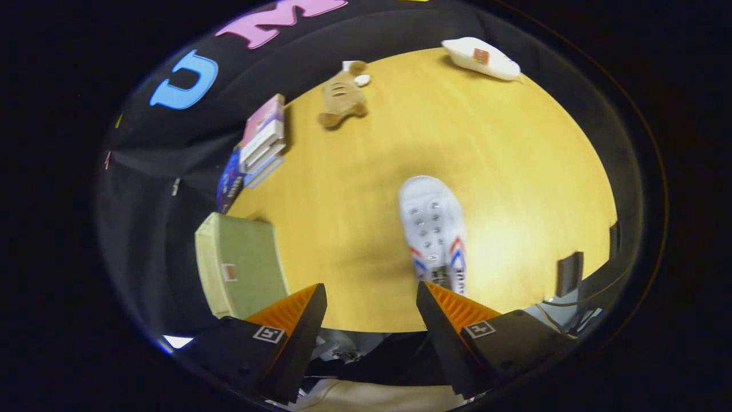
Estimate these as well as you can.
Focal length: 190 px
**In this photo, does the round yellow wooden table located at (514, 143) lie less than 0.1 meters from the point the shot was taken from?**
No

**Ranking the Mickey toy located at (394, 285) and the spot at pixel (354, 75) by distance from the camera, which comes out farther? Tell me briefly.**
No Mickey toy in view, so I can't say.

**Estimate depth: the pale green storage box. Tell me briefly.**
Looks like 0.294 meters.

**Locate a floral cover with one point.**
I don't see the floral cover anywhere in the frame.

